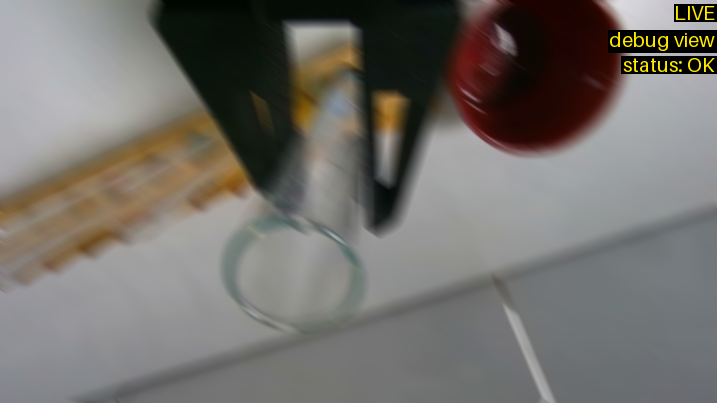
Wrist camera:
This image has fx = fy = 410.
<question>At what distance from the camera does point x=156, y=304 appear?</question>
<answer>38.2 cm</answer>
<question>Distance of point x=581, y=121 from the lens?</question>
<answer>20.7 cm</answer>
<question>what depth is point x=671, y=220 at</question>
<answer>32.2 cm</answer>
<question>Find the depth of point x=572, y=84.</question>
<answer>22.7 cm</answer>
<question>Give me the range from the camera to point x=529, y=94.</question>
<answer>26.4 cm</answer>
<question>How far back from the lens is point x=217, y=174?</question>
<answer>23.5 cm</answer>
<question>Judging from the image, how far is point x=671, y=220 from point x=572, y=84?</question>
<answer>18.5 cm</answer>
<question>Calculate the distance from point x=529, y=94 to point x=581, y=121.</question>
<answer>6.4 cm</answer>
